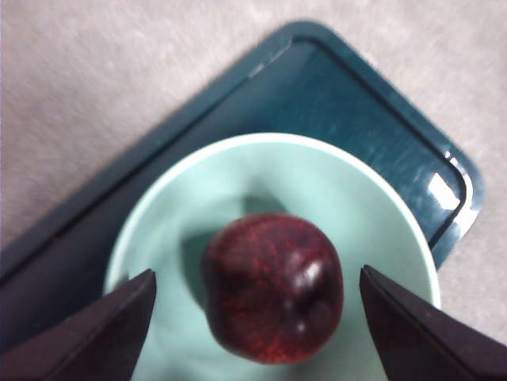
To grasp the plum, the gripper must open about 5 centimeters.
Looking through the camera, the plum is about 12 centimeters away.
